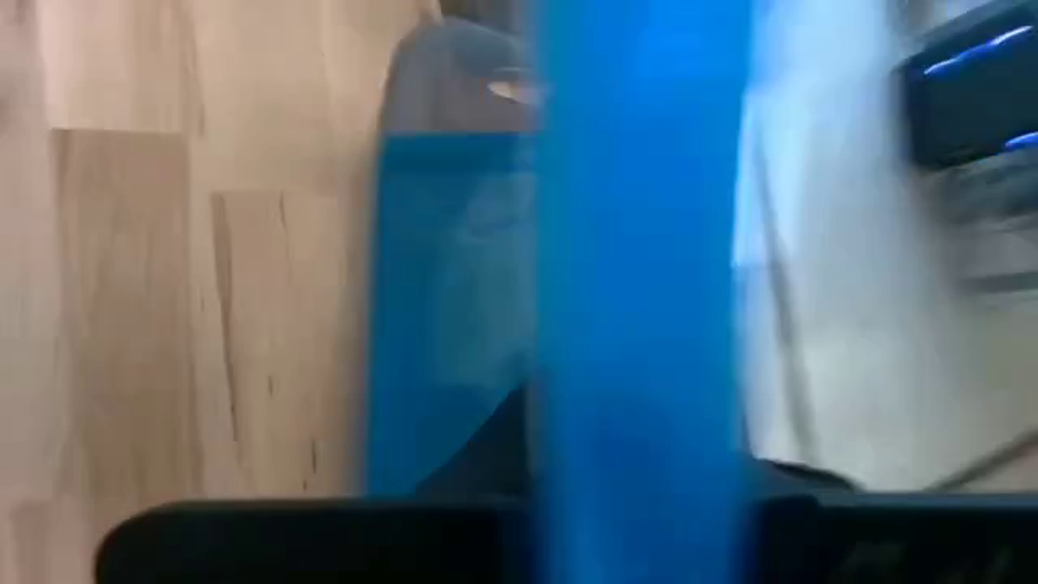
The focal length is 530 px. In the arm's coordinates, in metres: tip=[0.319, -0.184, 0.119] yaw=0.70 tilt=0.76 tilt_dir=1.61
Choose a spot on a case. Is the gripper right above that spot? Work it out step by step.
Case: at (639, 278)
Going straight down, the gripper lands at: (398, 394)
Gap right in the picture ~ -0.021 m, ignoring height (the point only appears right of the landing spot because of the viewpoint)
Gap up in the picture ~ 0.011 m
Picture right, in the arm's axes = (cos(yaw), sin(yaw)) = (cos(0.70), sin(0.70)) = (0.765, 0.644)
Picture up, in the arm's axes = (-sin(yaw), cos(yaw)) = (-0.644, 0.765)
Move = gap right * picture right + gap up * picture up = -0.021 * (0.765, 0.644) + 0.011 * (-0.644, 0.765) = (-0.023, -0.005) m
Goal = tip + move = (0.319, -0.184) + (-0.023, -0.005) = (0.296, -0.189) m
Distance to move = sqrt((-0.023)**2 + (-0.005)**2) = 0.024 m
Lined up (within 0.02 m)? 0.024 >= 0.02, so no
